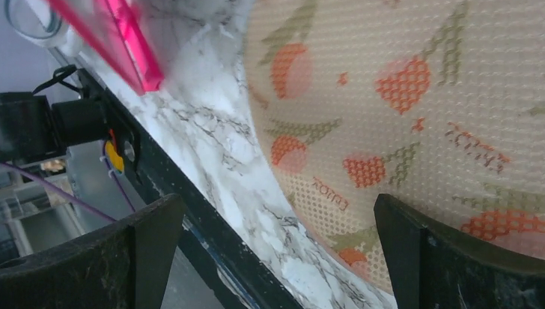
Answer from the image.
Depth to point (x=53, y=308), please. (in centimeters) Somewhere near 7.0 cm.
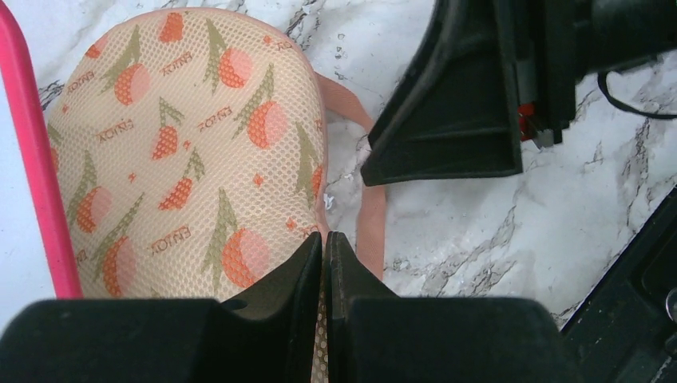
Depth to point (x=246, y=76), please. (in centimeters) Somewhere near 19.9 cm.
